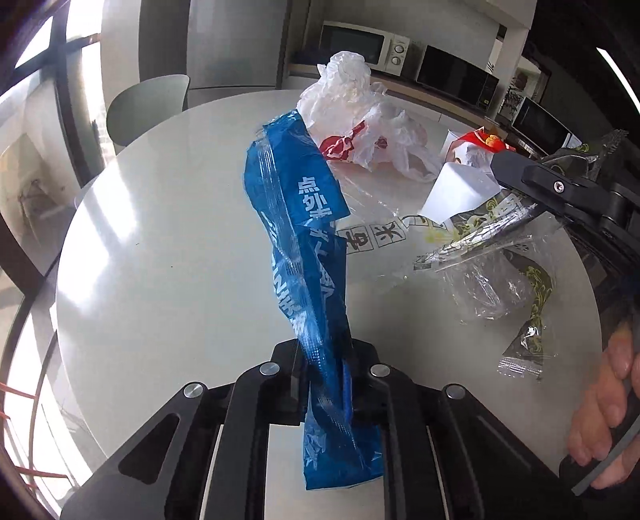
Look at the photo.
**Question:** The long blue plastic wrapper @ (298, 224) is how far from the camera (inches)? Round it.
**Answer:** 4

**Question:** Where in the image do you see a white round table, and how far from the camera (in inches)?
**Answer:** (160, 256), 6 inches

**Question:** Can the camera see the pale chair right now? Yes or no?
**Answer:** yes

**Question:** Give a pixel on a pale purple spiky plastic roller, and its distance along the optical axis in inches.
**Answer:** not found

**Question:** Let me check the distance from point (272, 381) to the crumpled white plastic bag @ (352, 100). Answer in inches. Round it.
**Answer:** 9

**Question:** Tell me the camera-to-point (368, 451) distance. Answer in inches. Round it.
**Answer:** 3

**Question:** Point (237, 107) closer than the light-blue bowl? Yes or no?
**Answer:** no light-blue bowl in this image

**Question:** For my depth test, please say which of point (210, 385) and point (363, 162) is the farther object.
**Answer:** point (363, 162)

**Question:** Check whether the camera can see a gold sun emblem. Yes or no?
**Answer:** no

